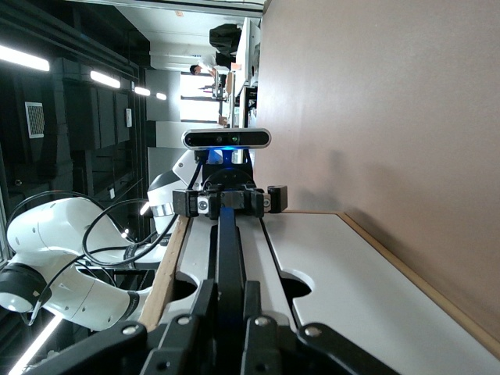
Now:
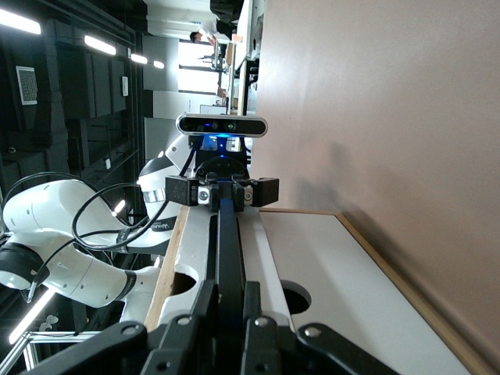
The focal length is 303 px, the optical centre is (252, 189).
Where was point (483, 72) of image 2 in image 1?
[467, 50]
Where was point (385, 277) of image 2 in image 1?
[390, 266]
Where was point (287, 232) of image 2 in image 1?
[288, 230]
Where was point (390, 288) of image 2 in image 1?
[395, 276]
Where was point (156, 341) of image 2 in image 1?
on the gripper
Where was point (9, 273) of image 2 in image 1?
[10, 294]
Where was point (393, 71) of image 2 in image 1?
[383, 67]
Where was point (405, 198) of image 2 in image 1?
[404, 186]
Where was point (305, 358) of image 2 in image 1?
on the gripper
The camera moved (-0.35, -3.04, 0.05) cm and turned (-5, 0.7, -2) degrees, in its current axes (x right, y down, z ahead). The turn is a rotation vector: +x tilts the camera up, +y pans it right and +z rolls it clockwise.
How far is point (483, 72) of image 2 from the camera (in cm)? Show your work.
Same point in image 1: (467, 50)
Lens distortion: small
Corrected for the turn = (467, 50) rotated by (5, -0.7, 2) degrees = (476, 26)
Parallax in y = 26 - 72 = -46 px
Pixels from centre = 26 - 189 = -163 px
Depth = (focal length * move down - pixels from centre * move ahead) / parallax = (303 * (-3.04) - (-163) * 0.05) / (-46) = (-921.12 - (-8.15)) / (-46) = -912.97 / (-46) = 19.8 cm
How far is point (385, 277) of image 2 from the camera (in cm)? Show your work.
Same point in image 1: (390, 266)
Lens distortion: small
Corrected for the turn = (390, 266) rotated by (5, -0.7, 2) degrees = (381, 243)
Parallax in y = 243 - 277 = -34 px
Pixels from centre = 243 - 189 = 54 px
Depth = (focal length * move down - pixels from centre * move ahead) / parallax = (303 * (-3.04) - 54 * 0.05) / (-34) = (-921.12 - 2.7) / (-34) = -923.82 / (-34) = 27.2 cm
